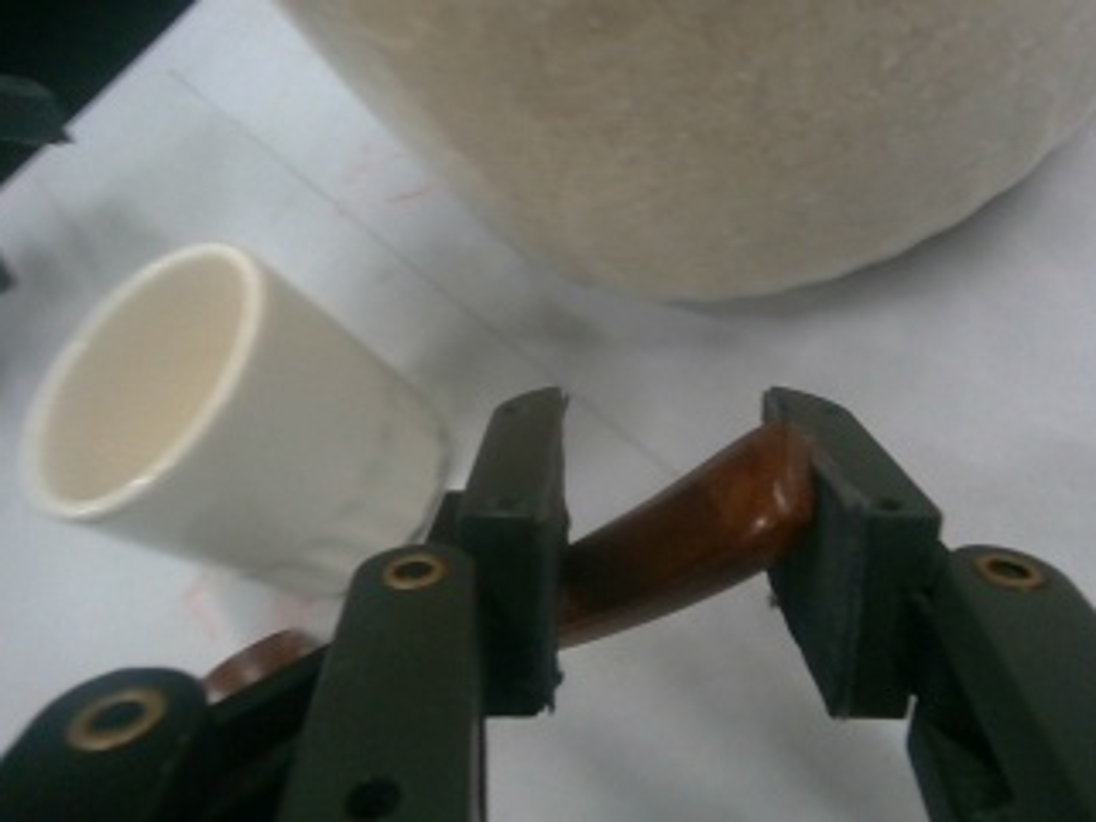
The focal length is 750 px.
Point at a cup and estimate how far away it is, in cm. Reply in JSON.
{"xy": [234, 440], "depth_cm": 13.7}
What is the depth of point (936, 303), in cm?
15.7
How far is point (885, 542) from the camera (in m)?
0.07
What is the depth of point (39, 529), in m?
0.26
